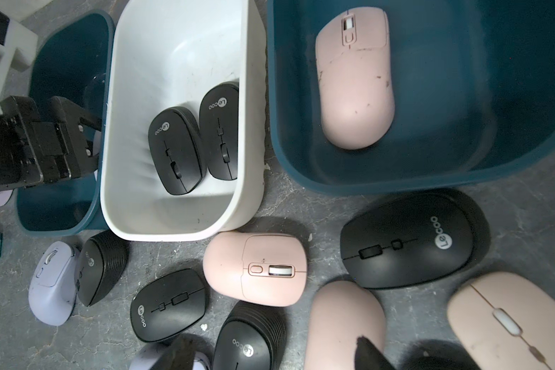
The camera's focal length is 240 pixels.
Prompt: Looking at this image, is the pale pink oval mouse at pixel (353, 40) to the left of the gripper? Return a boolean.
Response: False

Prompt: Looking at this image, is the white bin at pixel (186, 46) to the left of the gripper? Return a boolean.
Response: True

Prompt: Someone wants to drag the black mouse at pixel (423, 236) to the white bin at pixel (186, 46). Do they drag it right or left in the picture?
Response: left

